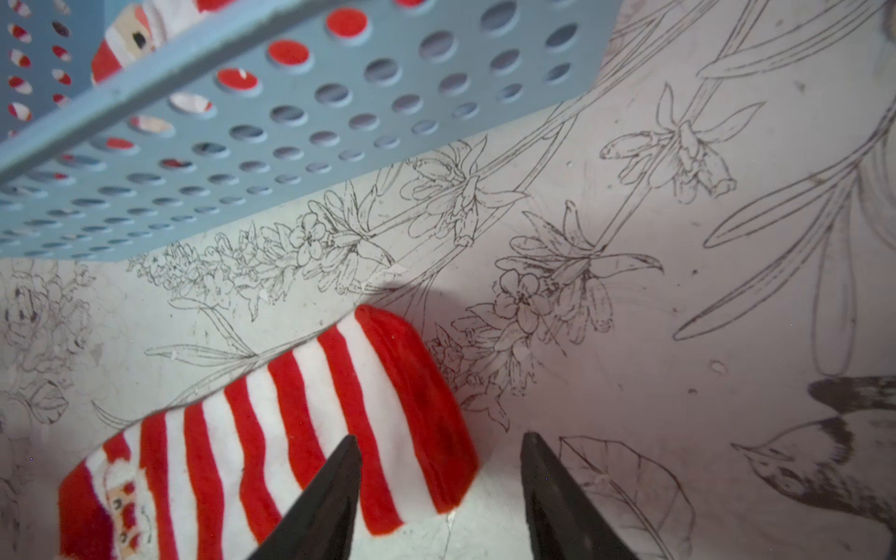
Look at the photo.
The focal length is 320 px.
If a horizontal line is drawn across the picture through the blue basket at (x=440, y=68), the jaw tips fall below it.
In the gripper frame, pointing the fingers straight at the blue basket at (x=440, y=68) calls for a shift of 1 mm left and 96 mm up.
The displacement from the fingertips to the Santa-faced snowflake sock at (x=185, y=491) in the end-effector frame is 125 mm left, 69 mm down and 30 mm forward.
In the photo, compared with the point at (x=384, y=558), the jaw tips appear higher.
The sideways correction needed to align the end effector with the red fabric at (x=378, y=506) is 25 mm left.
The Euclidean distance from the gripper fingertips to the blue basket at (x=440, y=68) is 102 mm.
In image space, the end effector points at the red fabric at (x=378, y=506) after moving down.
